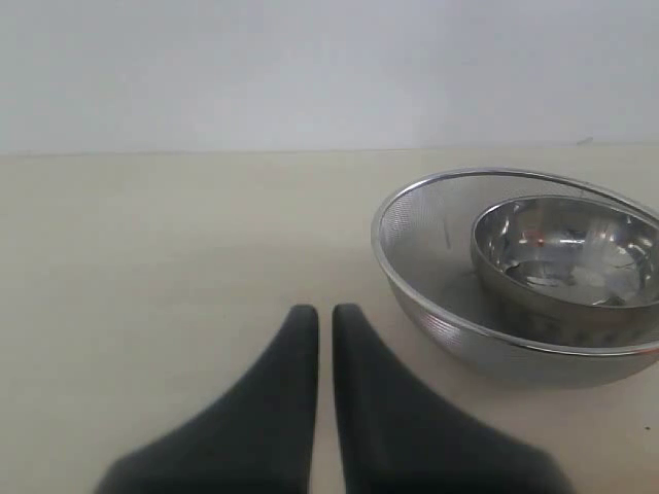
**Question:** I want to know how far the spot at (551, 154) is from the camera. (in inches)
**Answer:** Approximately 23.6 in

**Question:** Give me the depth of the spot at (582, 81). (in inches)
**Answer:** Approximately 22.8 in

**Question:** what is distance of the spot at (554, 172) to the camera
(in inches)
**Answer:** Approximately 22.0 in

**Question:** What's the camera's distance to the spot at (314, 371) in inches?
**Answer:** Approximately 3.3 in

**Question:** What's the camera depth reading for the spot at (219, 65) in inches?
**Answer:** Approximately 22.0 in

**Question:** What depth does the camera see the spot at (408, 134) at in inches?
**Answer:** Approximately 24.0 in

